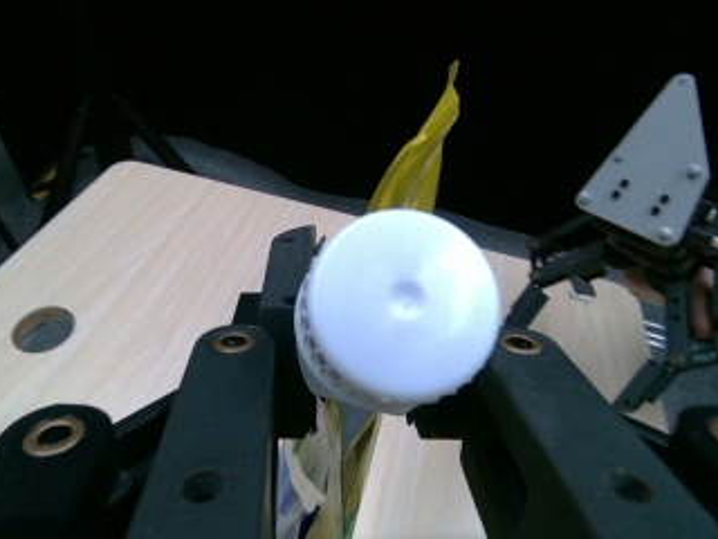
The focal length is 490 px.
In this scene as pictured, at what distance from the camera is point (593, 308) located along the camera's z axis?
496 mm

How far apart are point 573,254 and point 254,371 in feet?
1.011

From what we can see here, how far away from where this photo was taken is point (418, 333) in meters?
0.071

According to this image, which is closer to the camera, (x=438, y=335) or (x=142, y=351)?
(x=438, y=335)

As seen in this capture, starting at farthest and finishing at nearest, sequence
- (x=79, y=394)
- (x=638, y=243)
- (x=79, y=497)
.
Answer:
(x=79, y=394) → (x=638, y=243) → (x=79, y=497)

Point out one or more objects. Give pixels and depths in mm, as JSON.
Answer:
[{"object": "smooth white plastic cap", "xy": [398, 306], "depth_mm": 72}]

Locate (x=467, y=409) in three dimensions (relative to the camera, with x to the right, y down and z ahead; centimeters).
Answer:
(1.8, 2.4, 8.4)

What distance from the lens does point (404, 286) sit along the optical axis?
0.073m

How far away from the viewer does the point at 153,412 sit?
72mm

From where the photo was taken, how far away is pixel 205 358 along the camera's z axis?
7.2cm

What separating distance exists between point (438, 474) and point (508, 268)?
0.242 m

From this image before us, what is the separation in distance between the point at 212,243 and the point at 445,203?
976 mm

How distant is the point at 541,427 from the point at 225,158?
1671 millimetres

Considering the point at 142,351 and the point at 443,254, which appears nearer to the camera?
the point at 443,254

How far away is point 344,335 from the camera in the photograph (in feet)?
0.228

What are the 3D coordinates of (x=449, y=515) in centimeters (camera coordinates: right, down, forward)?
(6.1, 16.7, 33.6)

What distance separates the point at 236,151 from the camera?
4.961 feet

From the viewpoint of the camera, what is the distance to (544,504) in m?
0.059
